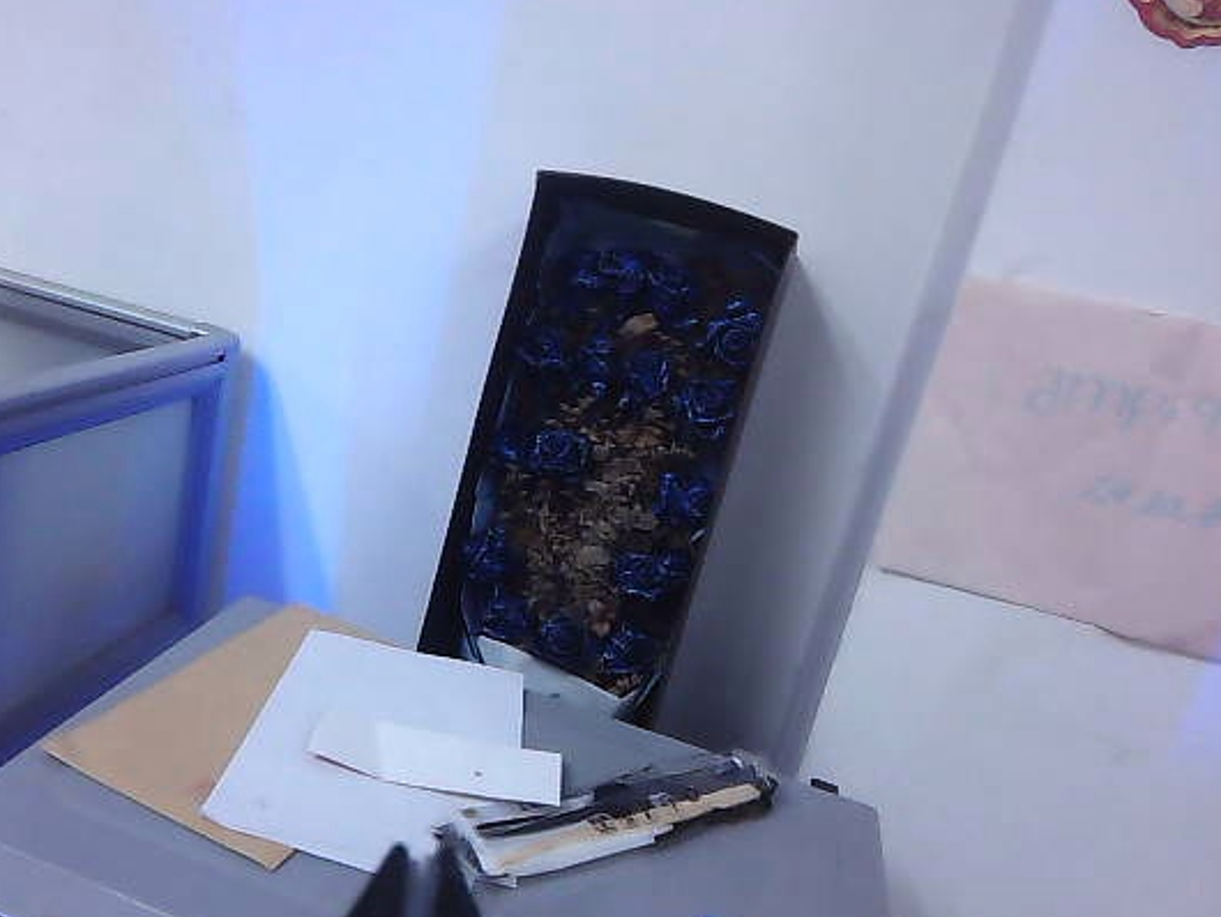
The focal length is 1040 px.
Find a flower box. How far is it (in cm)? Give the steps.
Pixel: (639, 314)
Endpoints: (479, 406), (723, 476)
Span in the image = √((723 − 479)² + (476 − 406)²) = 254 px
True span ≈ 20.6 cm
Distance = focal length × true span / span in the image = 1040 × 20.6 / 254 = 84.3 cm
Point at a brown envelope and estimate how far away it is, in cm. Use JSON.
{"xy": [164, 743], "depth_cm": 55.7}
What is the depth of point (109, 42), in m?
1.005
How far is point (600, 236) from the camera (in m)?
0.866
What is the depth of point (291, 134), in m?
0.976
